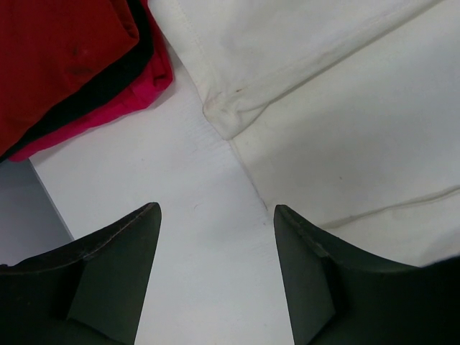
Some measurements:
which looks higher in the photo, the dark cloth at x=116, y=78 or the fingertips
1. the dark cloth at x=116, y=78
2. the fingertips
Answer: 1. the dark cloth at x=116, y=78
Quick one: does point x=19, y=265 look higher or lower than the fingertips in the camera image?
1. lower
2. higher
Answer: 1. lower
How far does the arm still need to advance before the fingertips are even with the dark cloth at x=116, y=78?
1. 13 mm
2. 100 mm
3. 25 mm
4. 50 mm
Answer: 2. 100 mm
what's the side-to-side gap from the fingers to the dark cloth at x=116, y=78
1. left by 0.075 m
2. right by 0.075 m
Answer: 1. left by 0.075 m
